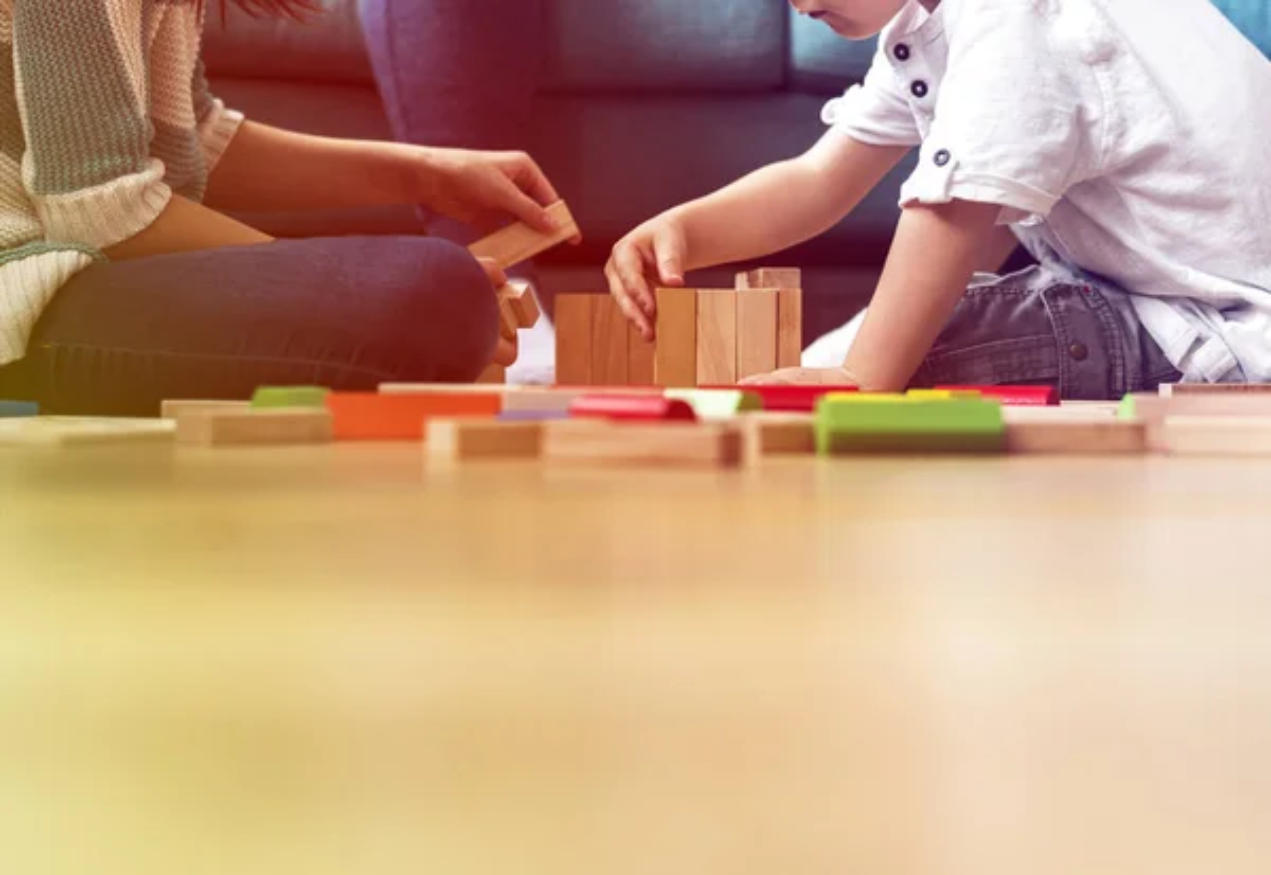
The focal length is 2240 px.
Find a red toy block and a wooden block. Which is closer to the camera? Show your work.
Red toy block: at (401, 412), depth ≈ 121.3 cm
Wooden block: at (649, 443), depth ≈ 106.1 cm
Compare the depths: 106.1 < 121.3
Answer: wooden block
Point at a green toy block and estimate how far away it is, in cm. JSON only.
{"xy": [909, 426], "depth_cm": 113.4}
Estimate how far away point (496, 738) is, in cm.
80.7
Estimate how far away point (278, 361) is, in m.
1.797
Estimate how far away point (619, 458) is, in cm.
106.6
